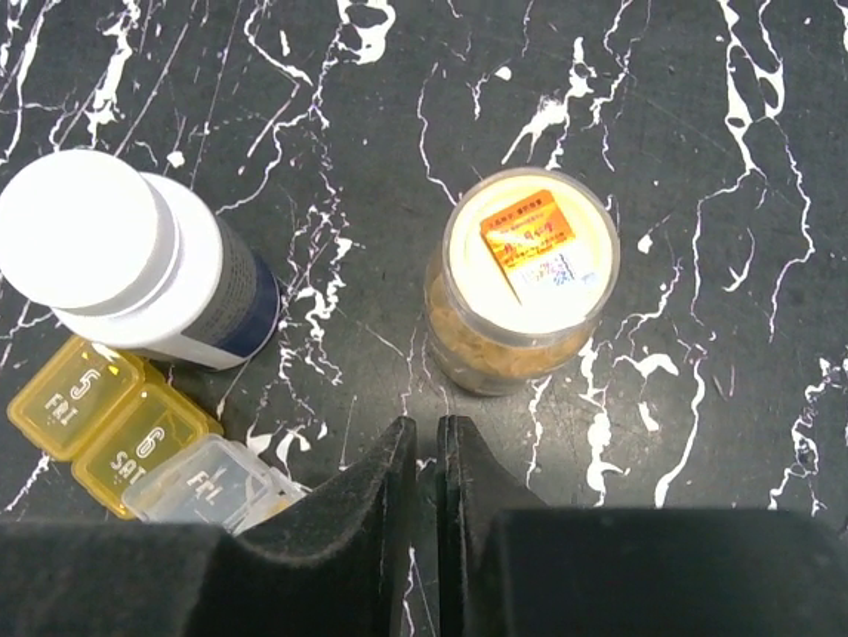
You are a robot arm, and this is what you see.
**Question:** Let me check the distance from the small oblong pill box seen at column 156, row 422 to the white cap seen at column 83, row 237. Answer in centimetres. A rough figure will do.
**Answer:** around 8 cm

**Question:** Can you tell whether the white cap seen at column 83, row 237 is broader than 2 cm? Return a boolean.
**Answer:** true

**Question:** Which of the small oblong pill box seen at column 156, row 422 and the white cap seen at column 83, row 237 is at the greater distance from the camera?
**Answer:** the small oblong pill box

